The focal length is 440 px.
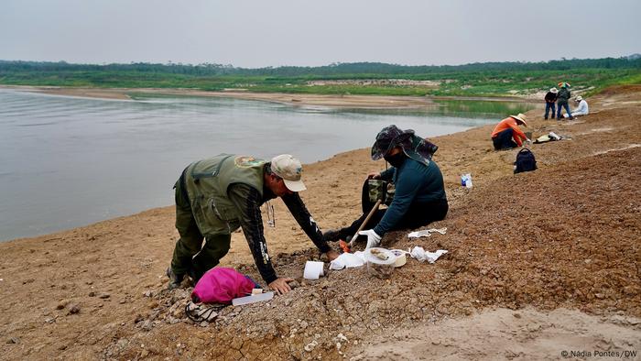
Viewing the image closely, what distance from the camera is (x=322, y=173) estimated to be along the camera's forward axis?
11.9 meters

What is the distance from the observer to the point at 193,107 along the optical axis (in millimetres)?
36938

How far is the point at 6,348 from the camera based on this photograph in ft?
12.7

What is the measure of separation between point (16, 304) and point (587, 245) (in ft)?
18.7

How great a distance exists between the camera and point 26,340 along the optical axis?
13.1 ft

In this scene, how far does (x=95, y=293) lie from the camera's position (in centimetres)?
507

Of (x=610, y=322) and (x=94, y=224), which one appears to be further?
(x=94, y=224)

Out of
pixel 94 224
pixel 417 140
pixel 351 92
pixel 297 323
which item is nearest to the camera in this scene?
pixel 297 323

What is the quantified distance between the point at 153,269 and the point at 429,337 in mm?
4223

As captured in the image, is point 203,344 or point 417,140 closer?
point 203,344

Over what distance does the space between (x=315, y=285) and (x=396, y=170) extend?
1473 mm

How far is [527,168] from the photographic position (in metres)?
7.05

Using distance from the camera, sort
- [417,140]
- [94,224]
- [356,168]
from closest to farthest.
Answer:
[417,140] < [94,224] < [356,168]

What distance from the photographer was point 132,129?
22.4m

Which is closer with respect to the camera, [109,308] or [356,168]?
[109,308]

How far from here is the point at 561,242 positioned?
11.0 ft

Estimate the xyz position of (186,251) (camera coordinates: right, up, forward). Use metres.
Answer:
(-1.29, -0.68, 4.21)

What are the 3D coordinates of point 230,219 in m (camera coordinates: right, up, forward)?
(-0.75, -0.32, 3.62)

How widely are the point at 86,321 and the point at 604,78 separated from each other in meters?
56.9

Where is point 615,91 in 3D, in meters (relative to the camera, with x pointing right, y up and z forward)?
(18.45, 5.58, 27.34)

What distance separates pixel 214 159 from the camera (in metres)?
3.73

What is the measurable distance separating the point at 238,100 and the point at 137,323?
4492cm

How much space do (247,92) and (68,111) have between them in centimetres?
3130
